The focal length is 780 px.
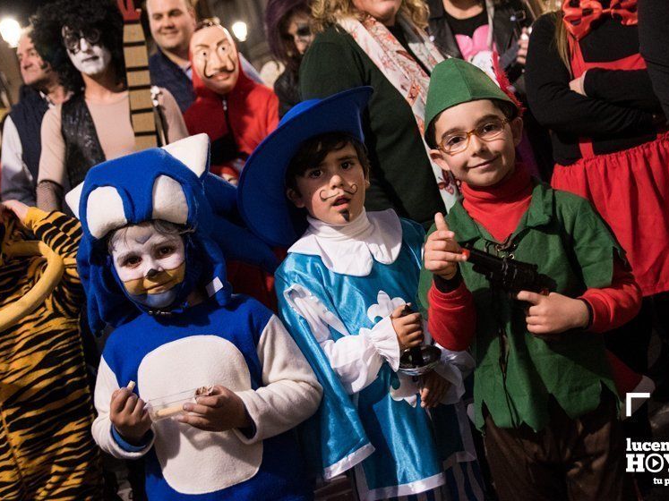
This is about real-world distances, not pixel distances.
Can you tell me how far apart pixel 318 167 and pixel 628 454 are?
4.10 ft

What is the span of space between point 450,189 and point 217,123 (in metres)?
1.55

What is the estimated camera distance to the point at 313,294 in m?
2.41

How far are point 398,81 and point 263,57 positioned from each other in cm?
826

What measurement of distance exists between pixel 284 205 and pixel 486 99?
79cm

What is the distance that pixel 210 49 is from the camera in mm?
3829

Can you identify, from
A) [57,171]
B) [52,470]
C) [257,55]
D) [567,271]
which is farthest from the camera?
[257,55]

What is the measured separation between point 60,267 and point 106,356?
0.40 metres

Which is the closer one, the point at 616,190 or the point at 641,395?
the point at 641,395

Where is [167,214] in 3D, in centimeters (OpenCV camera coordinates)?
(-48, -10, 225)

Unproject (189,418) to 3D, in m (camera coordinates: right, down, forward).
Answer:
(-0.39, 0.46, 2.12)

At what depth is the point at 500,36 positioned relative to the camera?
368cm

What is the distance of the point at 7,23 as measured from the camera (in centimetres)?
624

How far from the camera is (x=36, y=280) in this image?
265 cm

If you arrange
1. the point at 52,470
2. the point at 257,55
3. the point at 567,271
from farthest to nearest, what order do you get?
the point at 257,55, the point at 52,470, the point at 567,271

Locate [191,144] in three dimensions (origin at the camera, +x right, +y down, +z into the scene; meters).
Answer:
(-0.45, -0.34, 2.48)

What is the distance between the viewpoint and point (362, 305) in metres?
2.41

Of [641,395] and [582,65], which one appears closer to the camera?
[641,395]

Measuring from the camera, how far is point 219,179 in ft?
8.76

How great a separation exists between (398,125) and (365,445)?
1.15 m

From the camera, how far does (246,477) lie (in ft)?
7.32

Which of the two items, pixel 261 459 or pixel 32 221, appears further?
pixel 32 221

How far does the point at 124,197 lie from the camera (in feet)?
7.30
